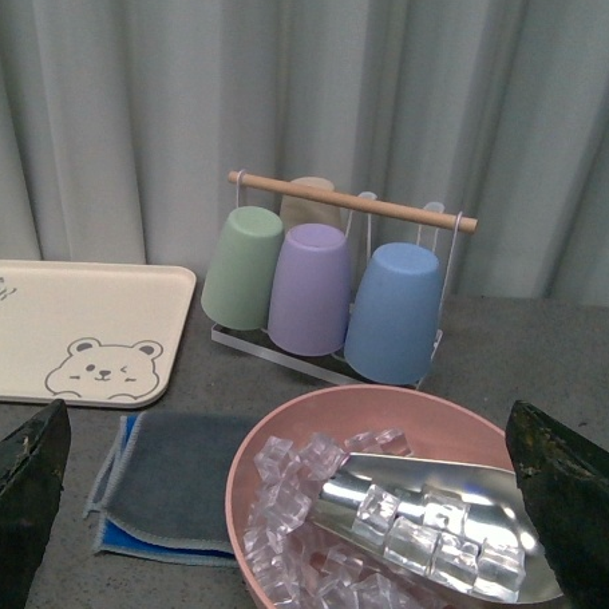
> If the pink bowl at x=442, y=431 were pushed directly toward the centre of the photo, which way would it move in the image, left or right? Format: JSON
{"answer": "left"}
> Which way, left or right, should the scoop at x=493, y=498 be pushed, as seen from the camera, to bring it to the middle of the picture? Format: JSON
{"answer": "left"}
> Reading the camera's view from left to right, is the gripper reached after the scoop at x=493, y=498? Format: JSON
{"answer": "no"}
